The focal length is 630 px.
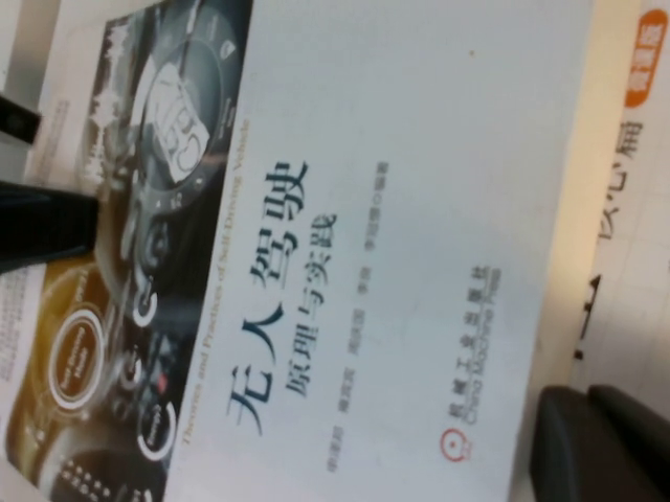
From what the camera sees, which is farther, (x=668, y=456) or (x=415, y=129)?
(x=415, y=129)

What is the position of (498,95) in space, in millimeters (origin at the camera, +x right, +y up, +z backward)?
(31, 31, -118)

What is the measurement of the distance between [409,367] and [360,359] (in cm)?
1.2

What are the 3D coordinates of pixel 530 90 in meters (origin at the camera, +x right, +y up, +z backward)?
(0.035, 0.031, -0.115)

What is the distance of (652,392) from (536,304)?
2.9cm

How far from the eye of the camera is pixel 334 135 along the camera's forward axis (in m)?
0.142

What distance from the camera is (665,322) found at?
117mm

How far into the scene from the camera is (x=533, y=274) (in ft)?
0.369

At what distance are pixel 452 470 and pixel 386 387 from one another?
0.065 feet

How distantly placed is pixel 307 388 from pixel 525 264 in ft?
0.181

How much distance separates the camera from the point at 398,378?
0.126 m

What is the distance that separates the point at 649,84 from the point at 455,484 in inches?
3.30

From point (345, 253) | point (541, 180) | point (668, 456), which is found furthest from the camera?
point (345, 253)

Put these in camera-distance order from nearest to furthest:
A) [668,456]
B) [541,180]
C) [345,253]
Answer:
[668,456] → [541,180] → [345,253]

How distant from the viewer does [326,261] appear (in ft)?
0.460

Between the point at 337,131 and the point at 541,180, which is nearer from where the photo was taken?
the point at 541,180

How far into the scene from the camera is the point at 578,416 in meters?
0.102

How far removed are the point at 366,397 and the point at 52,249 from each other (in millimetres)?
137

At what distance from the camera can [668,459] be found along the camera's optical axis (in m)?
0.089

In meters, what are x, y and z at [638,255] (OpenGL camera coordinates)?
(0.057, 0.002, -0.120)

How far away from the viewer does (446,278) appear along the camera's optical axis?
0.400 ft

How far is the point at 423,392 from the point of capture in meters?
0.123
